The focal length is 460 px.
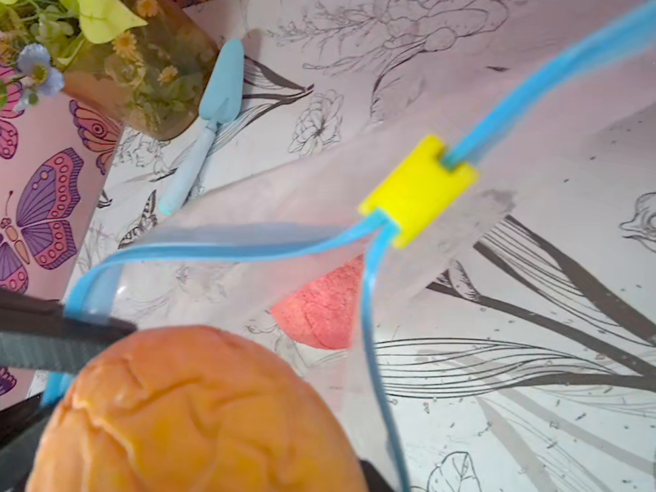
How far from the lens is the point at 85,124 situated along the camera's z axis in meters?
0.662

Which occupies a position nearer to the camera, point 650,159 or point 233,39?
point 650,159

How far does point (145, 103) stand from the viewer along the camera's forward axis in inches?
19.49

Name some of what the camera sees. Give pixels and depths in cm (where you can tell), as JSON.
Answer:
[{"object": "blue trowel", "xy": [211, 112], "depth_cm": 50.5}, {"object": "yellow slider", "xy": [418, 190]}]

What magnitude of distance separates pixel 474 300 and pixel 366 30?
0.242 metres

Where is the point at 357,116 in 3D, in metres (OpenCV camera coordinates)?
(0.020, -0.104, 0.409)

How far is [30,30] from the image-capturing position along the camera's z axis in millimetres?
398

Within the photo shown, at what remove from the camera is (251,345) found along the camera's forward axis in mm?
84

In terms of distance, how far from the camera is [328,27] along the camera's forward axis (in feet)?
1.497

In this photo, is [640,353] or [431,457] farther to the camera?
[431,457]

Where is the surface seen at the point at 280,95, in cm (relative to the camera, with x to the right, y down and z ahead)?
(-5.1, -14.4, 46.7)

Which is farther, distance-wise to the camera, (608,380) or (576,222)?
(576,222)

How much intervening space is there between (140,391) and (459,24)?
381mm

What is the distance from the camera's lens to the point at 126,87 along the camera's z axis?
1.525 ft

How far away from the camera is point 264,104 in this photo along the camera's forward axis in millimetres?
477

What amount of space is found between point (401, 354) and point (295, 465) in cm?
27.3

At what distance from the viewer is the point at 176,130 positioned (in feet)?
1.776

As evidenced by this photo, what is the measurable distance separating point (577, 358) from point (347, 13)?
1.056 feet
